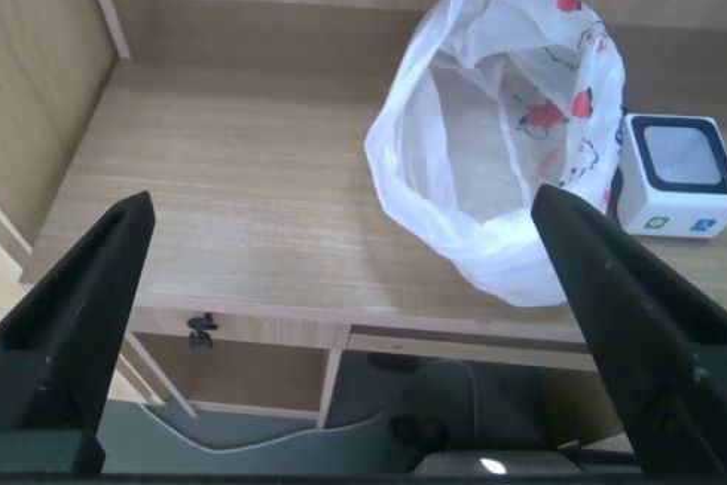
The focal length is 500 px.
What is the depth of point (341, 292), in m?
0.456
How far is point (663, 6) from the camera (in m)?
0.664
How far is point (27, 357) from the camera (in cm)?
7.8
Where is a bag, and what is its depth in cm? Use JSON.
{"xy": [495, 125], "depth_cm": 57.1}
